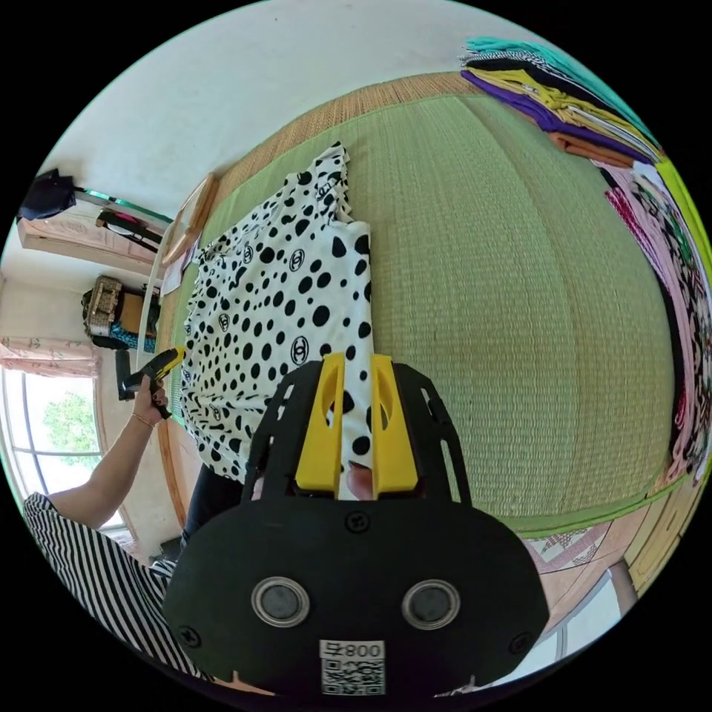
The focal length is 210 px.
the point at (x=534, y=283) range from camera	15.6 centimeters.
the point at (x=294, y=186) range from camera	30.7 centimeters.
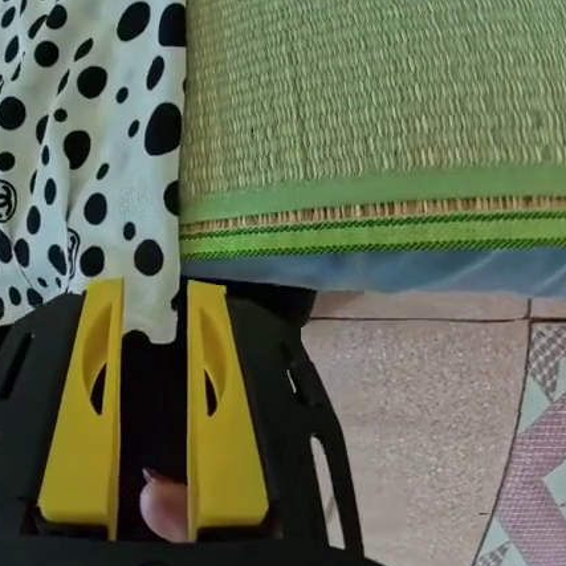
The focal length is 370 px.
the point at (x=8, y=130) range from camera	22.7 centimeters.
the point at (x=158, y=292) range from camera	18.9 centimeters.
